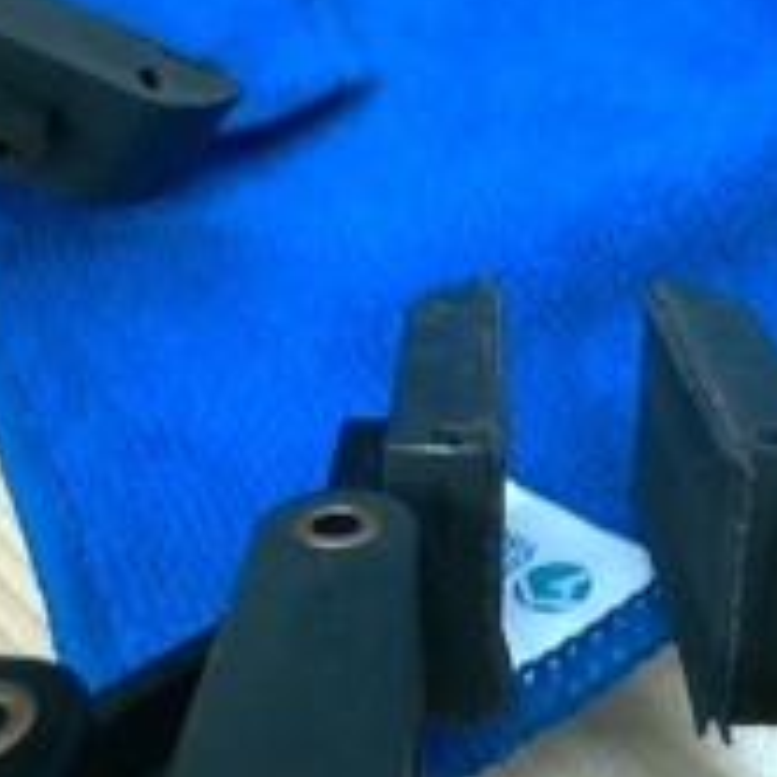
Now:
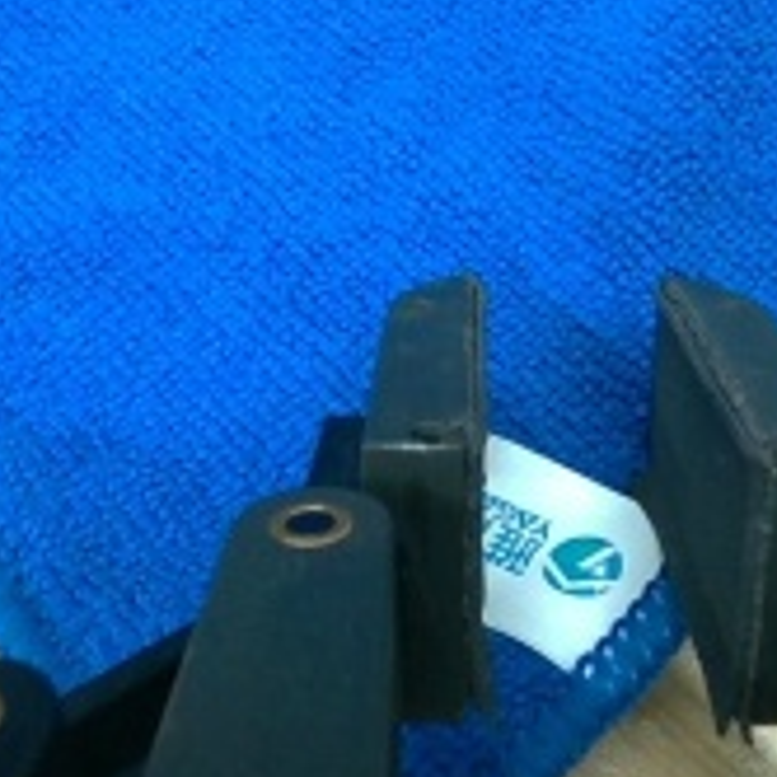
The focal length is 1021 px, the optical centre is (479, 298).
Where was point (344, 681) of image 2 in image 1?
on the gripper
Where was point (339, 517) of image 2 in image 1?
on the gripper
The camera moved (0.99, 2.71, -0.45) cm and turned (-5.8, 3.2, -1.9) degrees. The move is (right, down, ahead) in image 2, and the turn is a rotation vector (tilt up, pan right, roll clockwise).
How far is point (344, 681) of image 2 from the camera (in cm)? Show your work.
Same point in image 1: it moves with the camera, so can't triangulate
Depth ≈ 5.5 cm
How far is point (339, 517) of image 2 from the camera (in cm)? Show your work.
Same point in image 1: it moves with the camera, so can't triangulate
Depth ≈ 6.8 cm
